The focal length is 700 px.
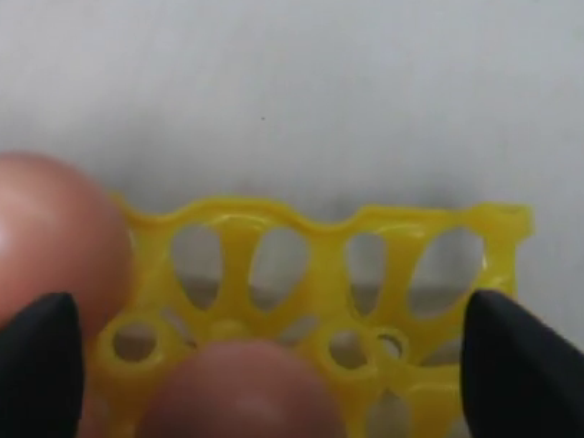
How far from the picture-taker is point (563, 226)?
0.256m

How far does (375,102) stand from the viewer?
0.928 ft

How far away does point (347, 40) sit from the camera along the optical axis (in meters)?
0.304

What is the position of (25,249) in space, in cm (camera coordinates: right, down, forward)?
(-5.7, 0.6, 15.1)

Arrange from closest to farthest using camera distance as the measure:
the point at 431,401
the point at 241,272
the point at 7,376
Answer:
the point at 7,376 → the point at 431,401 → the point at 241,272

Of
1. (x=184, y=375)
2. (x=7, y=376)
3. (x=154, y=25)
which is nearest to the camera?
(x=7, y=376)

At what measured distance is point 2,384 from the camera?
89 millimetres

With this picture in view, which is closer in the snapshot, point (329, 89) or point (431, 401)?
point (431, 401)

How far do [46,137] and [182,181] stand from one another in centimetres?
5.4

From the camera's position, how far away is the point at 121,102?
26.7cm

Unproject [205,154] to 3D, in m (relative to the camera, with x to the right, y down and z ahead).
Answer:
(-0.032, -0.024, 0.257)

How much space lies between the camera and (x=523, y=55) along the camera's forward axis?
12.25 inches

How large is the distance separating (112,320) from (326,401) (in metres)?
0.056

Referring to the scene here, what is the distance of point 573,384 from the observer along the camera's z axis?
9.0 cm

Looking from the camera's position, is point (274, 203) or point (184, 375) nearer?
point (184, 375)

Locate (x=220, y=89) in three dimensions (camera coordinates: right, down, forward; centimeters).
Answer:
(-2.9, -5.1, 27.7)

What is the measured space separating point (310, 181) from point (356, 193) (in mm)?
17

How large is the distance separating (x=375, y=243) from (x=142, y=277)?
0.087 meters

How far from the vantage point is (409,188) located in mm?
258

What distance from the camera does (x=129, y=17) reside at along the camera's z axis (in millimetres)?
298

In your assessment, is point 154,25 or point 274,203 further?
point 154,25

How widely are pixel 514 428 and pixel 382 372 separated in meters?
0.066

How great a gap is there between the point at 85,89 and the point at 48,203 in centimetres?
12.6
